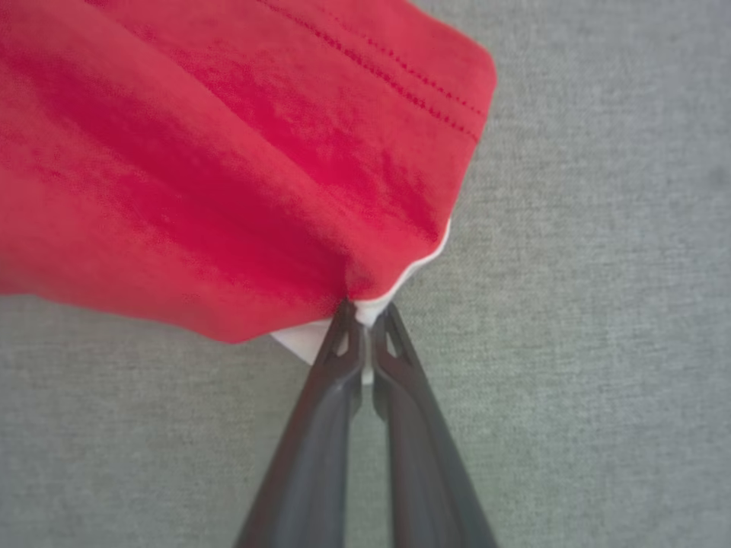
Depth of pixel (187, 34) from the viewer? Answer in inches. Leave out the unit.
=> 3.8
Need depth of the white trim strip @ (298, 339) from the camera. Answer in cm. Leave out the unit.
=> 10.2
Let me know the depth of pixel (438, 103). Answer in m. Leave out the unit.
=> 0.100
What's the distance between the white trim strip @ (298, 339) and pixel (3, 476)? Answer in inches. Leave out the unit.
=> 3.9
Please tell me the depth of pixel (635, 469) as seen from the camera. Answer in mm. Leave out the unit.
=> 105
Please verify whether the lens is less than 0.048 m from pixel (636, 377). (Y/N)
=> N
